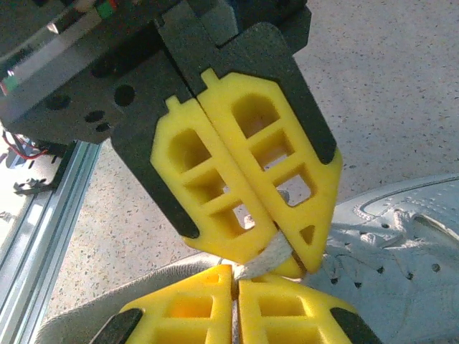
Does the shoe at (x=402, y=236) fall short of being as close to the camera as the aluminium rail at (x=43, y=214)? no
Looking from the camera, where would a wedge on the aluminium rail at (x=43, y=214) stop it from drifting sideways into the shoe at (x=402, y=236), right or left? right
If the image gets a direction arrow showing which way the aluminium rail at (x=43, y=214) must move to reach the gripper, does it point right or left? right
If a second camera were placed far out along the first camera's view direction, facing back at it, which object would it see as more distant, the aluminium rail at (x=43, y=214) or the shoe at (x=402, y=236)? the shoe
